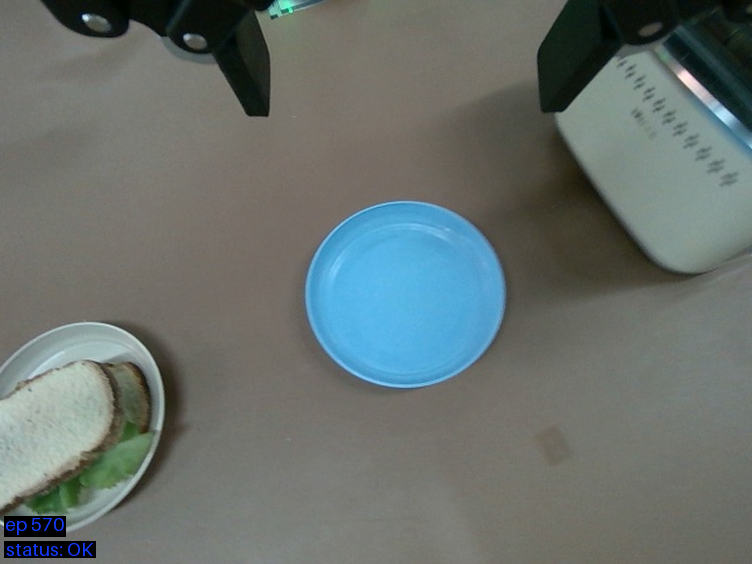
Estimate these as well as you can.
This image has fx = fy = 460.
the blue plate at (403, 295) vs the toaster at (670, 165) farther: the blue plate
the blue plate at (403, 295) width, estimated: 20 cm
